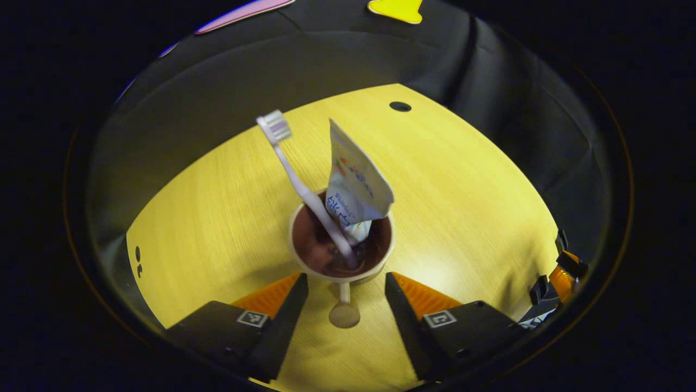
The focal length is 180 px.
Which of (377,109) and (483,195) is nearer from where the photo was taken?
(483,195)

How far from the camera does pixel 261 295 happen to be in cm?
8.9

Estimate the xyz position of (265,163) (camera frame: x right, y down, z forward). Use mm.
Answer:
(-127, -64, 243)

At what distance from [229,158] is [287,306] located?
29.0 cm

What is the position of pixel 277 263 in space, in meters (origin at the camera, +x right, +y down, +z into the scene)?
(-0.082, 0.083, 0.179)

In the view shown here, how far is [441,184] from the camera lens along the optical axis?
226mm

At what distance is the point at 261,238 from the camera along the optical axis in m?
0.192

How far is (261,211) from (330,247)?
10.9 cm

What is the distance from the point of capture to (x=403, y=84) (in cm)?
39.3

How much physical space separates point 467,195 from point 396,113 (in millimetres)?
225

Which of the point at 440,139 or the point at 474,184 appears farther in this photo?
the point at 440,139

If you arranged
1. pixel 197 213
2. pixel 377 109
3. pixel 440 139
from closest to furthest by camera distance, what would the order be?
pixel 197 213, pixel 440 139, pixel 377 109

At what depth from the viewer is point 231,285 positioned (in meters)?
0.162

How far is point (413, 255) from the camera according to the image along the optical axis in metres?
0.183

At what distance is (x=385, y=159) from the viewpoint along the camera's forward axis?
0.806ft

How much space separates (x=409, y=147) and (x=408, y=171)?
0.057 meters

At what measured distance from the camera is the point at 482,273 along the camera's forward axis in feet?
0.536

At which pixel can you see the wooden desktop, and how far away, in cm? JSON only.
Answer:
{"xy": [217, 217], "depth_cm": 20.5}
